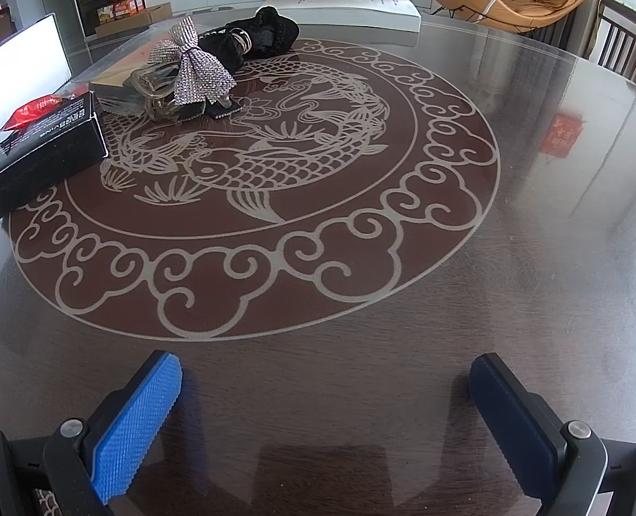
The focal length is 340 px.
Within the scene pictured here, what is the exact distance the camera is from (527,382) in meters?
0.10

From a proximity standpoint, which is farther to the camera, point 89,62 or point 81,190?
point 89,62

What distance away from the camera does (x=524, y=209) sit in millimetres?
156

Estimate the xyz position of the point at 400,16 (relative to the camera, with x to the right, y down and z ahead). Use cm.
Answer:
(9.5, -28.4, 32.1)

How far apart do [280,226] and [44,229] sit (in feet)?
0.48

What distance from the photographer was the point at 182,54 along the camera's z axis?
0.17 m

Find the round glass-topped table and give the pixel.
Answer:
[568,237]

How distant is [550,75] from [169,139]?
1.317ft

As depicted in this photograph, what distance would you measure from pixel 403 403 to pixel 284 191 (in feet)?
0.36

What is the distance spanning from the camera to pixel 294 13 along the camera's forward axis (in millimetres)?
335

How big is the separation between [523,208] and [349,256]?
10.0 centimetres

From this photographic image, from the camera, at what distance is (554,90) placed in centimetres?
26.2

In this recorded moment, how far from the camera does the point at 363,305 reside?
0.414ft

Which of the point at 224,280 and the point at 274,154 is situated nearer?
the point at 224,280

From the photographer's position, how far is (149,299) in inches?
5.05

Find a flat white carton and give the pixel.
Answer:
[346,1]

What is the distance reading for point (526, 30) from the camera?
1.35m

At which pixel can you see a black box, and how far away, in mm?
(43, 154), 153 mm

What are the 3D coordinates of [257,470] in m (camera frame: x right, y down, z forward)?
(-0.019, 0.067, 0.091)

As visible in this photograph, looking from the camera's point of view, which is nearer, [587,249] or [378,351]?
[378,351]

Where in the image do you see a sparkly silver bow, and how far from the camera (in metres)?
(193, 68), 0.178 metres

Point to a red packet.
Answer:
(32, 111)
